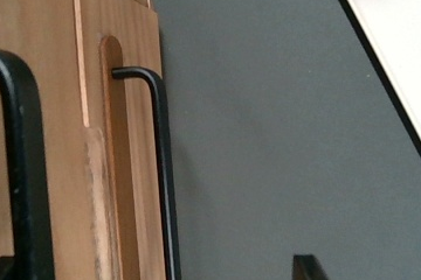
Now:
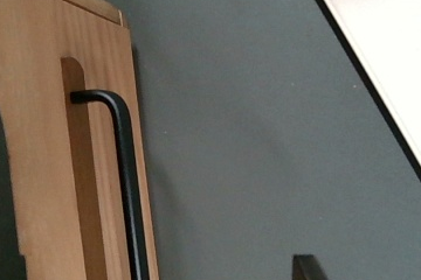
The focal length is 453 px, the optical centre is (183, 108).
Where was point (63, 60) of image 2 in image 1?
[107, 38]
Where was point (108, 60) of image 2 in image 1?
[139, 40]
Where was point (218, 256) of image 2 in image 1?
[231, 230]
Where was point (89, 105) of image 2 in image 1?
[125, 81]
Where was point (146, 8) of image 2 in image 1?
out of view
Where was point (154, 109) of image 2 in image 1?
[177, 90]
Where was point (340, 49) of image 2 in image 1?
[357, 40]
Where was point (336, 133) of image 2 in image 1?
[348, 119]
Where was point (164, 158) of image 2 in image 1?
[184, 137]
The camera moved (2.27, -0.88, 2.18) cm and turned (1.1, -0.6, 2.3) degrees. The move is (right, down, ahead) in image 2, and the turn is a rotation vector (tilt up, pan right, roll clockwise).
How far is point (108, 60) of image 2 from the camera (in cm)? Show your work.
Match in image 1: (139, 40)
Lens distortion: small
With the camera's turn undone = (139, 40) rotated by (-1.1, 0.6, -2.3) degrees = (141, 51)
Disparity in x = 141 - 108 = 33 px
Pixels from centre = 141 - 183 = -42 px
Depth = (focal length * move right - pixels from centre * move ahead) / disparity = (453 * 2.27 - (-42) * 2.18) / 33 = (1028.31 - (-91.56)) / 33 = 1119.87 / 33 = 33.9 cm
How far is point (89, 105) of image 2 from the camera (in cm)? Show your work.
Match in image 1: (125, 81)
Lens distortion: small
With the camera's turn undone = (125, 81) rotated by (-1.1, 0.6, -2.3) degrees = (129, 92)
Disparity in x = 129 - 89 = 40 px
Pixels from centre = 129 - 183 = -54 px
Depth = (focal length * move right - pixels from centre * move ahead) / disparity = (453 * 2.27 - (-54) * 2.18) / 40 = (1028.31 - (-117.72)) / 40 = 1146.03 / 40 = 28.7 cm
